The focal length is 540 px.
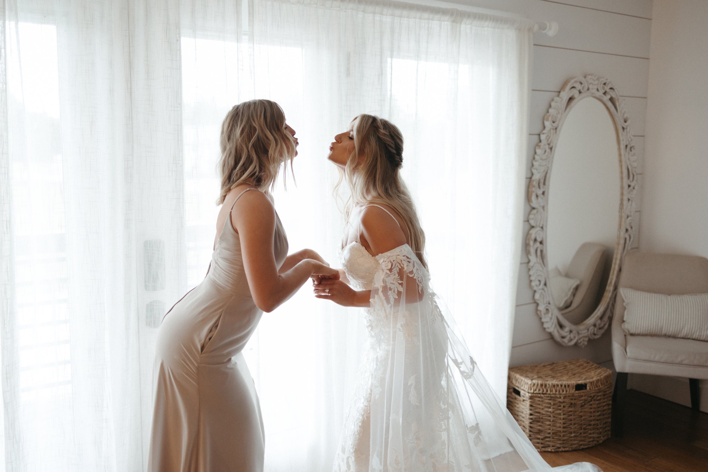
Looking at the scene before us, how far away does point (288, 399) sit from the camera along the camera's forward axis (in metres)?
2.51

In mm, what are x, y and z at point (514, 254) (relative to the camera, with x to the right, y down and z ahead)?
(932, 110, 3125)

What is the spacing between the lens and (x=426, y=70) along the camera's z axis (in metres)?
2.73

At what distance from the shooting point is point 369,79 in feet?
8.42

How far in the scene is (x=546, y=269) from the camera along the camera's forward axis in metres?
3.39

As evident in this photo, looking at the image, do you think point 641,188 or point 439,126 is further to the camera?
point 641,188

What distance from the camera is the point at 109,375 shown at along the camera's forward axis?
2.12 metres

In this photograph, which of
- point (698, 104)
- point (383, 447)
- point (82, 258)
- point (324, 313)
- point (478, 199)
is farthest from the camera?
point (698, 104)

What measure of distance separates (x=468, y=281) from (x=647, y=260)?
4.66ft

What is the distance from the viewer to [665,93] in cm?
373

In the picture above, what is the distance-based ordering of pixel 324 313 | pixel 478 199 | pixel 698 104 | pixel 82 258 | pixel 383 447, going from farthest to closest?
1. pixel 698 104
2. pixel 478 199
3. pixel 324 313
4. pixel 82 258
5. pixel 383 447

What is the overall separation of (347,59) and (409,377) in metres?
1.48

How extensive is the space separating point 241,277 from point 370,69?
1.34 m

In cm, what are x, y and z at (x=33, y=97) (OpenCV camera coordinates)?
(-116, -50, 195)

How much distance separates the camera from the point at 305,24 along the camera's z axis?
2.37 metres

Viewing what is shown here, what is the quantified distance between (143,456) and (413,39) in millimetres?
2252

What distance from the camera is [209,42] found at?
219 cm

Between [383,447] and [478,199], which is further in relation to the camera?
[478,199]

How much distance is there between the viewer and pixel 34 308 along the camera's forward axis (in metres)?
1.99

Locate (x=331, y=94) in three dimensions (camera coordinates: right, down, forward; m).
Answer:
(-0.10, -0.65, 2.47)

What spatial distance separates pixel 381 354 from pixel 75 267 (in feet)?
3.94

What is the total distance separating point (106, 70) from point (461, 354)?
168cm

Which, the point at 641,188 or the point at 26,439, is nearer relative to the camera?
the point at 26,439
